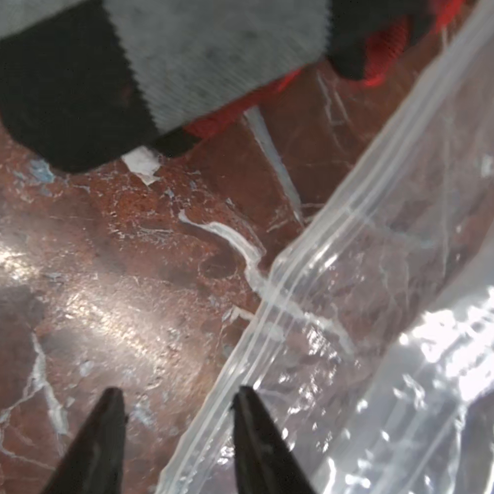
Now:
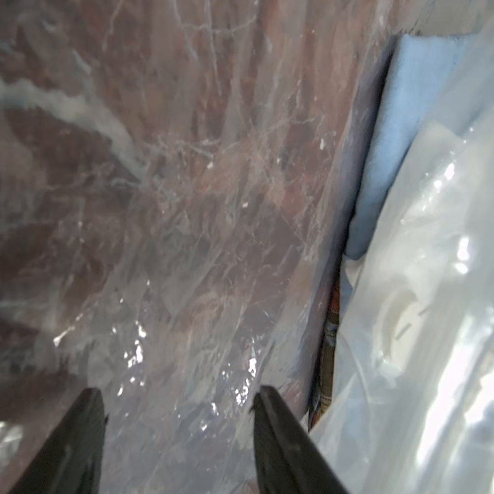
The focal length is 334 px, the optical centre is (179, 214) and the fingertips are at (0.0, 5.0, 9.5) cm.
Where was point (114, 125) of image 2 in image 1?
[342, 331]
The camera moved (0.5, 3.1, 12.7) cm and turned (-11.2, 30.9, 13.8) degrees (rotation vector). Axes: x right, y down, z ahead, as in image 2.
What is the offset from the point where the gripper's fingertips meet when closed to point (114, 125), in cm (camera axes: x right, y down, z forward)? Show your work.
Same point in image 1: (342, 331)
Lens distortion: small, but non-square pixels can throw off triangulation
Depth by eye ≈ 8.5 cm
Right of the camera ≈ -1.7 cm
Down from the camera ≈ -2.1 cm
From the fingertips = (right, down, depth) - fingertips = (-1.7, -2.1, 8.5) - (0.0, 5.0, 9.5) = (-1.7, -7.1, -1.0) cm
Between the fingers? no
